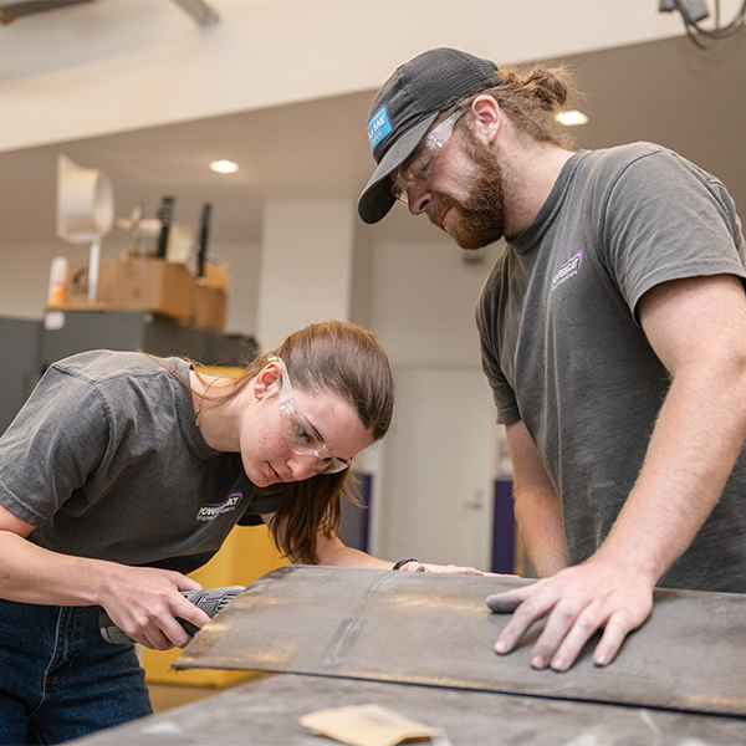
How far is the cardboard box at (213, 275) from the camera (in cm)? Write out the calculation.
Edges: (225, 262), (225, 292)
Real size: about 17.3 cm
Size in pixels = 292 - 262 = 30 px
Focal length: about 800 px
Distance from the camera = focal length * real size / size in pixels = 800 * 17.3 / 30 = 461.3 cm
